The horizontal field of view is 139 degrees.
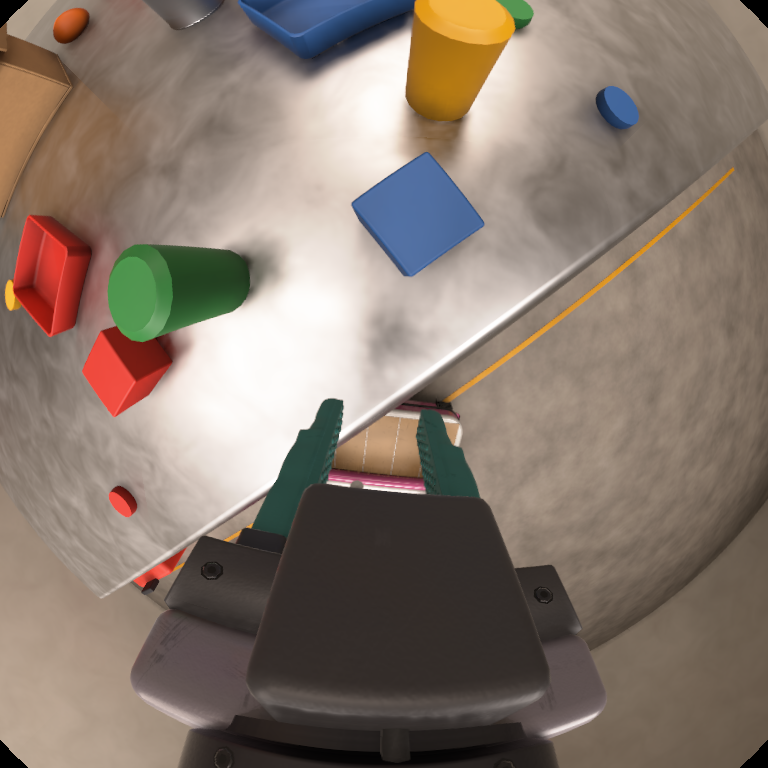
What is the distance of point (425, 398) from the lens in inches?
43.80

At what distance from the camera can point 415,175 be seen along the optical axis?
13.4 centimetres

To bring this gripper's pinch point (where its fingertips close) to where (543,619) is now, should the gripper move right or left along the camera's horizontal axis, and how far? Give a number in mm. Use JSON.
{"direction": "right", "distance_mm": 33}

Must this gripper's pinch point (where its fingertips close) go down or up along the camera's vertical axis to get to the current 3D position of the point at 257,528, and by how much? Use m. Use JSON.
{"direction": "down", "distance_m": 0.020}

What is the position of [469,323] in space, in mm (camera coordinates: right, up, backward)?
(59, 42, -209)

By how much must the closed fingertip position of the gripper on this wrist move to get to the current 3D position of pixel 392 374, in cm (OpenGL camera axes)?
(0.8, 2.5, -5.4)

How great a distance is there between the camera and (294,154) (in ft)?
0.554

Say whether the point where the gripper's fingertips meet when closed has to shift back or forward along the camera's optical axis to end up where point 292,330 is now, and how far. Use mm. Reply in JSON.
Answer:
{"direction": "forward", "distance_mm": 43}

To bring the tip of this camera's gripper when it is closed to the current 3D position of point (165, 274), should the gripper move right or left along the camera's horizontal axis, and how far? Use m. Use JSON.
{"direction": "left", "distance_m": 0.095}

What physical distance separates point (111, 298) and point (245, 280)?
0.095 metres

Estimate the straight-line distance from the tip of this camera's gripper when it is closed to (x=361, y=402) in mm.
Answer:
63

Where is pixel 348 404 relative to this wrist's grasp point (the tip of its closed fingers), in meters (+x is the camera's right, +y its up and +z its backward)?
(-0.024, 0.003, -0.062)

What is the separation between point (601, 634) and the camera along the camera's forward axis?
2047mm

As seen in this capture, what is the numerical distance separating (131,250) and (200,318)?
0.059 metres

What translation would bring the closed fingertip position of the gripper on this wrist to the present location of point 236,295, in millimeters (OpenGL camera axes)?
(-94, 76, -17)

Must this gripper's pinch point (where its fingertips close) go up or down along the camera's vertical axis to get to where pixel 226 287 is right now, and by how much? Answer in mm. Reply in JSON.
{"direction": "up", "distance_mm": 76}

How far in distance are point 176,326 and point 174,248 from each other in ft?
0.132

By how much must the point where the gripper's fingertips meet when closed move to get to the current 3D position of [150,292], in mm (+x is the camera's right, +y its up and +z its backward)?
(-102, 59, 58)

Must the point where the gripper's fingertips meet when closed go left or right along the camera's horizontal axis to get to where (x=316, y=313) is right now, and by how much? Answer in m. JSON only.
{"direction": "left", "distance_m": 0.044}

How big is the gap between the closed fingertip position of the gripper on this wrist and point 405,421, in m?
0.773
